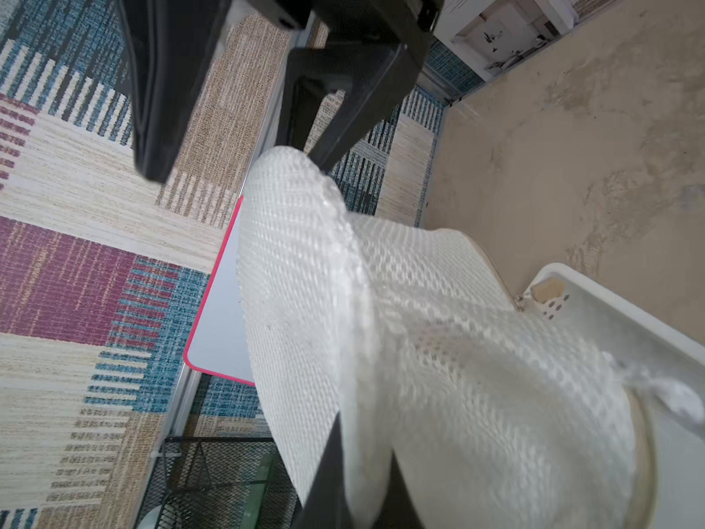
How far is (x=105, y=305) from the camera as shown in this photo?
0.427 metres

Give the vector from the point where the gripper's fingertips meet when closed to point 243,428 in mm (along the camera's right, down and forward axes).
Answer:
(-186, 211, 417)

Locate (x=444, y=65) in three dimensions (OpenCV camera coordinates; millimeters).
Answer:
(213, -430, 664)

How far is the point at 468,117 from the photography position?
0.644 m

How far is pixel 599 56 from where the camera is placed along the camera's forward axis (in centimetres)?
42.0

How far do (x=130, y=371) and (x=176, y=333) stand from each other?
0.071 meters

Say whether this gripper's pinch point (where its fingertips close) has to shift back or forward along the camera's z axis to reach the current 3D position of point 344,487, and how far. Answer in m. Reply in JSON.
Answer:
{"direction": "back", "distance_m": 0.032}

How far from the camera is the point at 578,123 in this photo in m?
0.422

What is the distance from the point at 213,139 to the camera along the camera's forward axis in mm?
507

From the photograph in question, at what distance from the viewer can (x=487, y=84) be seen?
0.616 metres

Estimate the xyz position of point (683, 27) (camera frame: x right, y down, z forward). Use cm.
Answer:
(40.2, -26.8, 34.1)

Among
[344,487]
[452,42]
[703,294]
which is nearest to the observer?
[344,487]

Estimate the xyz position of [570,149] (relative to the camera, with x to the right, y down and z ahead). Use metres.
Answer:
(0.322, -0.159, 0.423)

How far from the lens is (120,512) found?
432mm

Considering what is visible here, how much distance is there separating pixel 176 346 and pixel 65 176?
26.4 cm

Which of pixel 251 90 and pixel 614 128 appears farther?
pixel 251 90

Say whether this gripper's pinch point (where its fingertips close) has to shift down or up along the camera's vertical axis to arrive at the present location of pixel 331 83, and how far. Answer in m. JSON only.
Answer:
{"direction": "up", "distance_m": 0.116}

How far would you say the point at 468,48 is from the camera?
1.963 ft

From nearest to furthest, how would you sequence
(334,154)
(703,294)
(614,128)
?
(334,154), (703,294), (614,128)

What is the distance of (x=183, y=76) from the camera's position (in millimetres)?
82

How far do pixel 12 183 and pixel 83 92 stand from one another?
147mm

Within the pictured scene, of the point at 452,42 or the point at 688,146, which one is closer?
the point at 688,146

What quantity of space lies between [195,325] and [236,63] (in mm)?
431

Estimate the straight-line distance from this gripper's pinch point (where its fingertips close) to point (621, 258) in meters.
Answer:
0.397

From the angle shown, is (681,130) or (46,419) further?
(46,419)

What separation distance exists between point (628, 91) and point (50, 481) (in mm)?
890

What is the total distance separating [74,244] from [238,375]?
27.6 centimetres
